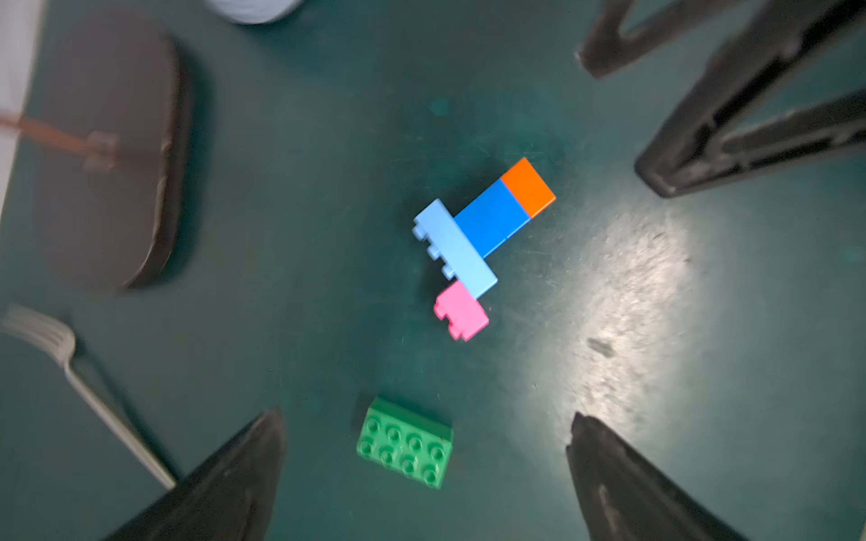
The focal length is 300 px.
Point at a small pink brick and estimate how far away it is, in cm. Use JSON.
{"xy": [455, 303], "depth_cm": 19.0}
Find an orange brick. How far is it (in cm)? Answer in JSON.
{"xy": [521, 179], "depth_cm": 17.8}
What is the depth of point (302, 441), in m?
0.242
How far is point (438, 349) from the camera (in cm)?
22.7
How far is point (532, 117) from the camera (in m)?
0.215
